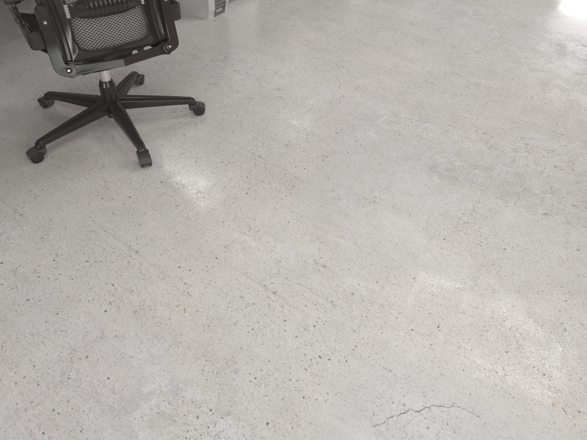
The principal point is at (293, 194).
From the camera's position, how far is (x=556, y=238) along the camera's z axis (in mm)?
1859

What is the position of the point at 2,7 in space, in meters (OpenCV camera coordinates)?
(-1.94, -1.24, 3.37)

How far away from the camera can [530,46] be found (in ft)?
10.4

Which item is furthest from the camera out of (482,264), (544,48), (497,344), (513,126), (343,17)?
(343,17)

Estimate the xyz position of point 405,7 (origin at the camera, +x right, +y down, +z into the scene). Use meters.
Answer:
(0.80, -1.33, 3.62)

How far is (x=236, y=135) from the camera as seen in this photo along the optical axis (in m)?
2.30

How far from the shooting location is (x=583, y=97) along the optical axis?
2.69 metres

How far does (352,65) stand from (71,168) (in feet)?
5.29

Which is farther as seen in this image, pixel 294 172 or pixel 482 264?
pixel 294 172

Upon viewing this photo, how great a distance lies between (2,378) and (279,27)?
2.57 metres

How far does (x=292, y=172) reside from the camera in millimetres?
2109

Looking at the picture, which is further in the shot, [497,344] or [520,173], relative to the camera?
[520,173]

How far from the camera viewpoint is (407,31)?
10.8 ft

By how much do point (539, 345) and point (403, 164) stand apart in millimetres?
922

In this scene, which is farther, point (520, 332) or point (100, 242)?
point (100, 242)

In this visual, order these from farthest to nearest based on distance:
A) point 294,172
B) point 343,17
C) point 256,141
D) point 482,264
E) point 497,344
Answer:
point 343,17 → point 256,141 → point 294,172 → point 482,264 → point 497,344

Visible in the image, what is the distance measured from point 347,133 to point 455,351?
3.81ft

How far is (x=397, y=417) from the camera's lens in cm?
132

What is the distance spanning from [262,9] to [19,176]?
210cm

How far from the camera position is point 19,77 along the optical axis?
2.65m

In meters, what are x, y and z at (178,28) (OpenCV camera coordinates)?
(-0.73, -1.05, 3.21)

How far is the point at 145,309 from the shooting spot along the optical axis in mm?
1559

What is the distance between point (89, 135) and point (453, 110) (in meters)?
1.74
